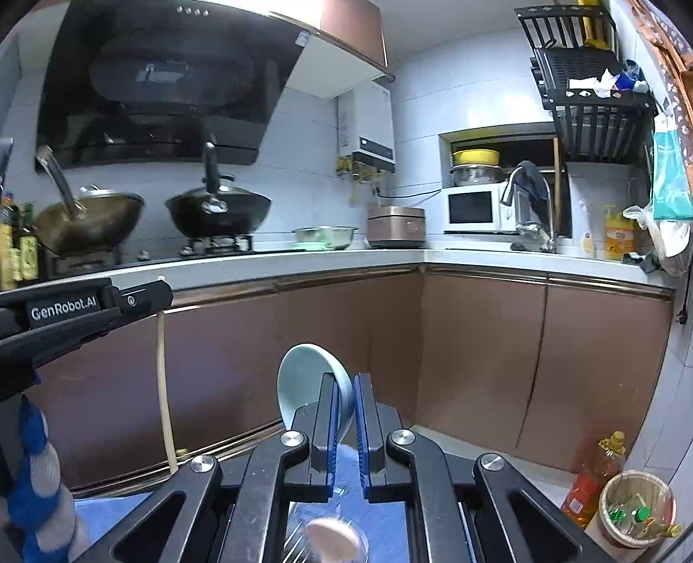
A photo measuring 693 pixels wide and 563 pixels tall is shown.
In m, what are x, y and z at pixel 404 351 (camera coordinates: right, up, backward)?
(0.207, -0.248, -1.002)

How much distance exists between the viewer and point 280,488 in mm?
58

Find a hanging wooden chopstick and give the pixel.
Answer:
(162, 381)

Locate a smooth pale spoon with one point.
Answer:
(335, 538)

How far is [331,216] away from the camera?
149.2 centimetres

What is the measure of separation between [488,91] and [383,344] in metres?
1.500

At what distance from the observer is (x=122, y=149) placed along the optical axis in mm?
700

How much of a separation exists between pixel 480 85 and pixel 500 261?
1191 mm

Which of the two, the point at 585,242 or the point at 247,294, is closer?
the point at 247,294

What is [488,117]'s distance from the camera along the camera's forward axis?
1.278 metres

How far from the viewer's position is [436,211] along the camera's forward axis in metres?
1.575

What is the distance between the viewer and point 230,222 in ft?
2.438

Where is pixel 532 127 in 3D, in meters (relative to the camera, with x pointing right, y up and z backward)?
(0.987, 0.858, -1.160)

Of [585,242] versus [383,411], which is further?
[585,242]

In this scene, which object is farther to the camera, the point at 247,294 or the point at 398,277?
the point at 398,277

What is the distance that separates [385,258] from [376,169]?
96.1cm

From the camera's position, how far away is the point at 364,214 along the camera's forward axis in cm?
166.9

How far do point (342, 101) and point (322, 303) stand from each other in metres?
1.276

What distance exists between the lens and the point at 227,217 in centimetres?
71.9
